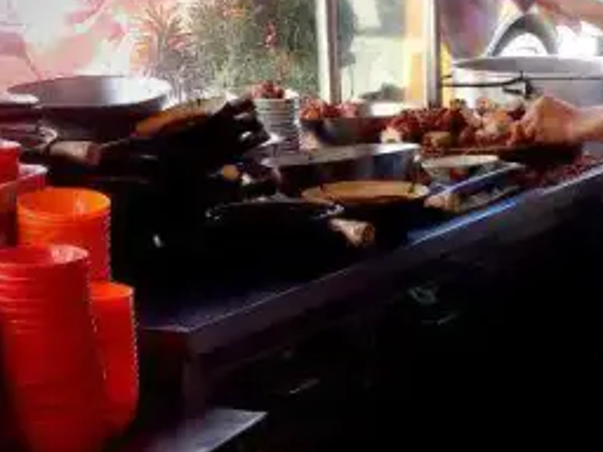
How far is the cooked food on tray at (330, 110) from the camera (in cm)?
342.2
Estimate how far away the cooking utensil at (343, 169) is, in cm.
285.2
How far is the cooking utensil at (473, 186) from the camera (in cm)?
299.5
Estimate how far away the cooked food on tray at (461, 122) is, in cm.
328.9
